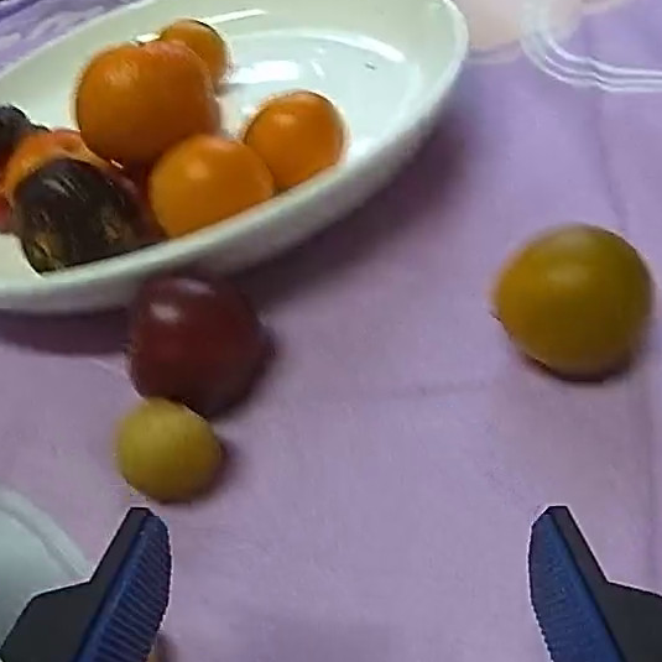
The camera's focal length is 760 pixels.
**Turn the photo upside down with a half-turn. Is the orange-yellow fruit near (574,298) then to the left or right of the dark red fruit near (197,342)?**
left

**If I tell you to grab whichever is farther left in the image, which do you take, the orange-yellow fruit near (574,298) or the dark red fruit near (197,342)?**
the dark red fruit

**Scanning this photo from top to bottom, which of the dark red fruit near (197,342) or the small yellow fruit near (170,449) do you reach last?**
the small yellow fruit

